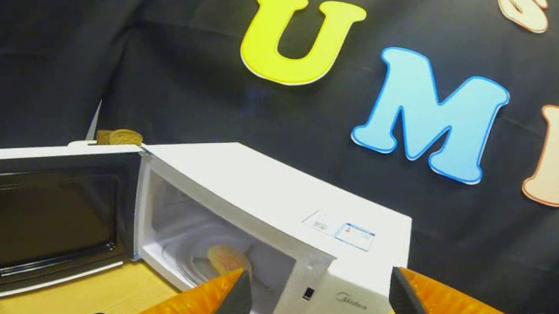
1. As seen in the photo, which lies farther from the camera: the microwave at [285, 205] or the yellowish bun at [228, 260]?
the yellowish bun
2. Estimate how far from the lens the spot at pixel [514, 119] is. Answer in centimeters.
49.0 centimeters
3. Say the depth of the spot at pixel [299, 58]. Answer in centimeters.
73.4 centimeters
4. what depth is the spot at pixel [486, 240] at
Answer in centimeters.
51.4 centimeters
5. What depth does the camera see the spot at pixel [474, 58] at (centimeters)?
53.2 centimeters
6. Which has the larger distance to the camera, the spot at pixel [303, 254] or the spot at pixel [101, 73]?
the spot at pixel [101, 73]
7. How far are the yellowish bun at [228, 260] and the spot at pixel [303, 254] from each other (centimeters)?
22.9 centimeters
8. What depth would a depth sensor at the camera report for the spot at pixel [160, 156] (centimeters)?
40.3 centimeters
